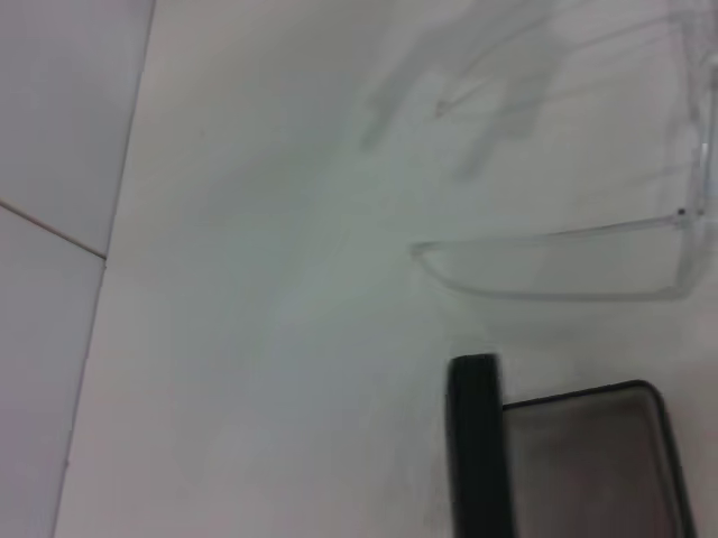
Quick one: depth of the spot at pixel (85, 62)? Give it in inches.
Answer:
20.3
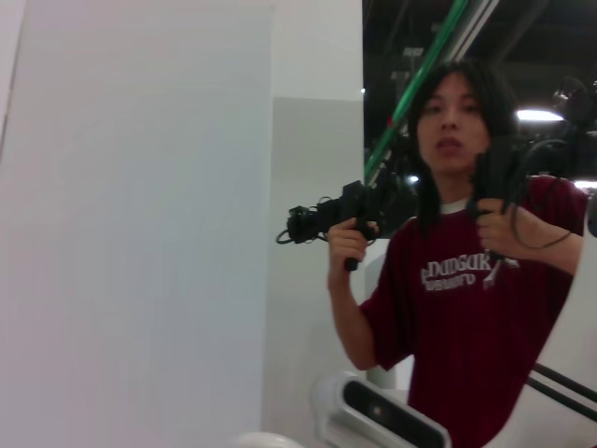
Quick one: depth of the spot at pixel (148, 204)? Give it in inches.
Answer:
33.3
